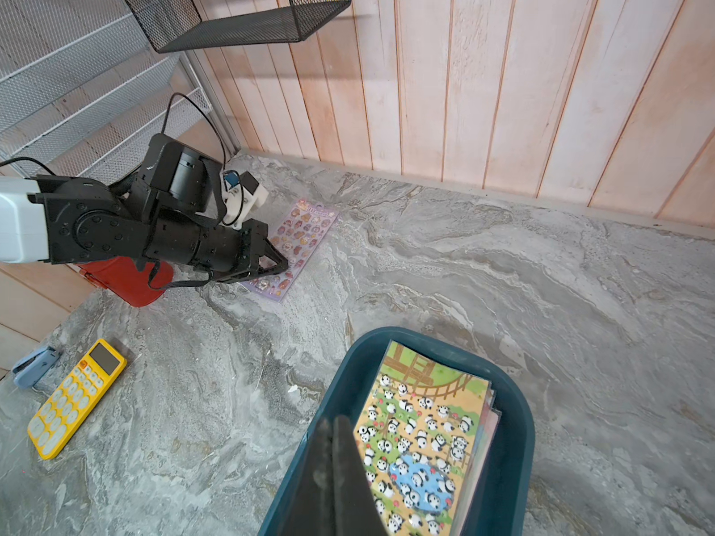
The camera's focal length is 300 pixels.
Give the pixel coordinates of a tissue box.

No tissue box in this image

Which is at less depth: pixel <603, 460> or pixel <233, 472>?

pixel <603, 460>

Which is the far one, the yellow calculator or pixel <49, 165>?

pixel <49, 165>

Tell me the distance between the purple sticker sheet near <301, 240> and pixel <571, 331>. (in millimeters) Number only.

395

